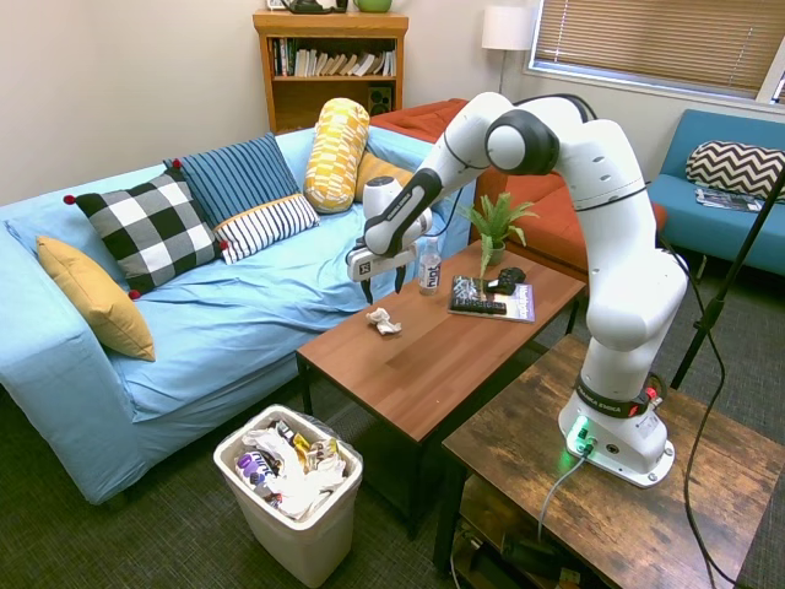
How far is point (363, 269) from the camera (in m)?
1.243
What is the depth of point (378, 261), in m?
1.257
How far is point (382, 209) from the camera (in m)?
1.147
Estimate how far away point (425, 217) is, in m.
1.120
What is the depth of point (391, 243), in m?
1.052
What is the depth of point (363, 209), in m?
1.170
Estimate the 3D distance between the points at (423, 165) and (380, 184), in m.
0.193
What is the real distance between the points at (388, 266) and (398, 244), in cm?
22.5
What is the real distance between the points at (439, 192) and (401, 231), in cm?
12.3
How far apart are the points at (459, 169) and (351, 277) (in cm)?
43.6
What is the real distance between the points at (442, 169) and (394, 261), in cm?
39.3
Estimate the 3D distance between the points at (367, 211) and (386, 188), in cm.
7.6
